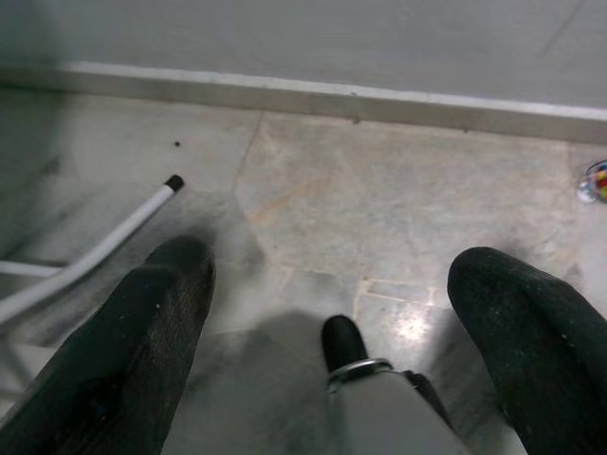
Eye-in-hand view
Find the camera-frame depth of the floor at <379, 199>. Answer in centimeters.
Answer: 69.0 centimeters
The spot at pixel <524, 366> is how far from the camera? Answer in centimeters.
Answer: 7.2 centimeters
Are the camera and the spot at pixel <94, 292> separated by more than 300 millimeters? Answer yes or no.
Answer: Yes
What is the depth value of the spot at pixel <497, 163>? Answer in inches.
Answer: 27.1 inches
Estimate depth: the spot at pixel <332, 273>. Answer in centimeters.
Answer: 67.2 centimeters
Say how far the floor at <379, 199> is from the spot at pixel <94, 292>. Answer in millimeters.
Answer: 550 millimeters
